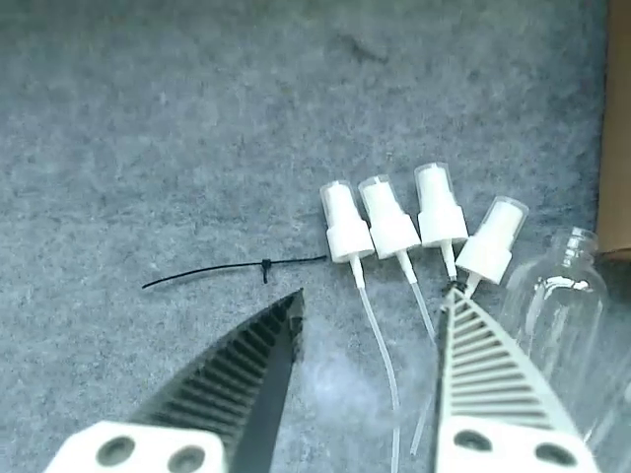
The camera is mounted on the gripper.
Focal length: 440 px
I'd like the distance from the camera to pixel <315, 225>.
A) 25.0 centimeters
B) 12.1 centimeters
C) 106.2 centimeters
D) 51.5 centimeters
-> A
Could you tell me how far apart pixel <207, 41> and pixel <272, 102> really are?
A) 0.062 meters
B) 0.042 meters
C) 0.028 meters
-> A
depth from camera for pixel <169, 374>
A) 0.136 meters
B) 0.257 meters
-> B
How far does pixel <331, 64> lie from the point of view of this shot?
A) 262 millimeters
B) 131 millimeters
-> A
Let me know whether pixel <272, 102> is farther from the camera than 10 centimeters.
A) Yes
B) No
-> A
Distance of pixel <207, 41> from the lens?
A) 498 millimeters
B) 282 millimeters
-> B
